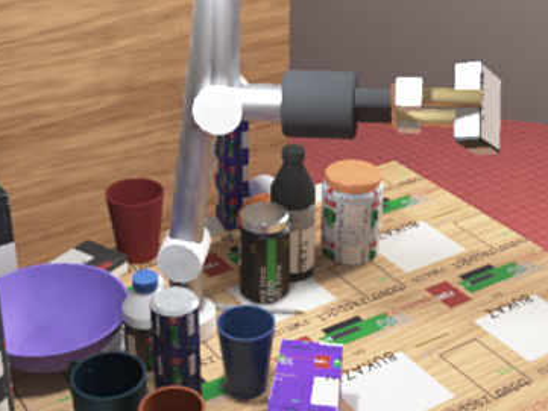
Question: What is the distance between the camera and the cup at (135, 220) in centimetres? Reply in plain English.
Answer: Measured from the camera, the cup at (135, 220) is 134 cm away.

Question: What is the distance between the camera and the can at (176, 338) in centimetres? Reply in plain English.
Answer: Measured from the camera, the can at (176, 338) is 107 cm away.

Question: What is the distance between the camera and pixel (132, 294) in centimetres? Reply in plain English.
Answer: Measured from the camera, pixel (132, 294) is 113 cm away.

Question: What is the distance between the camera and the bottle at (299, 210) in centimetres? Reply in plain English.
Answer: Measured from the camera, the bottle at (299, 210) is 130 cm away.

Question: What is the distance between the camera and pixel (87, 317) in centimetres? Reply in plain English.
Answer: Measured from the camera, pixel (87, 317) is 126 cm away.

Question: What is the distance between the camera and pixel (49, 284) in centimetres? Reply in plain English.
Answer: Measured from the camera, pixel (49, 284) is 127 cm away.

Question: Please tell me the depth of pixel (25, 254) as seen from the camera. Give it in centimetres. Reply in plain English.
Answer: Pixel (25, 254) sits 176 cm from the camera.

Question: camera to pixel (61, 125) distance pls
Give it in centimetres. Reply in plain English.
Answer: The distance from the camera to pixel (61, 125) is 169 cm.

